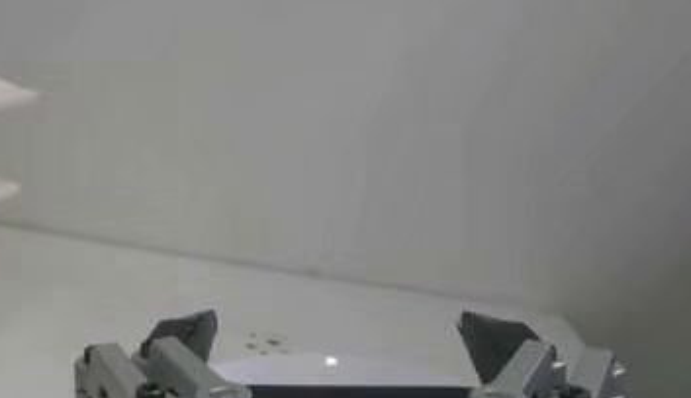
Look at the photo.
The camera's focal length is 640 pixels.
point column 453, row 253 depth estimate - 67 centimeters
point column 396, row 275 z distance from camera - 68 centimeters
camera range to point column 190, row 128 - 64 centimeters
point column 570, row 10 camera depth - 60 centimeters
